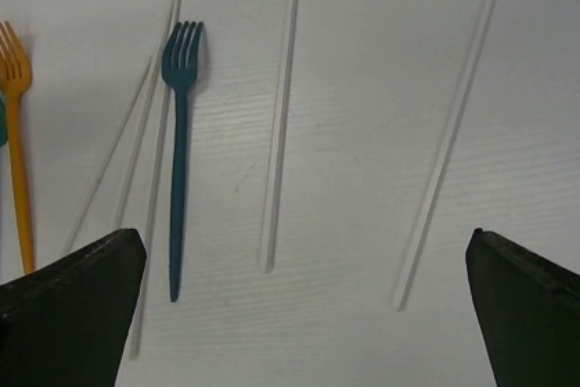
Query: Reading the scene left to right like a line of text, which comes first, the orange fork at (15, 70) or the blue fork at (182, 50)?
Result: the orange fork
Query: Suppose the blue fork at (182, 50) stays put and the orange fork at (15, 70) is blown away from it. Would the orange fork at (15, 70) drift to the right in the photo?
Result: no
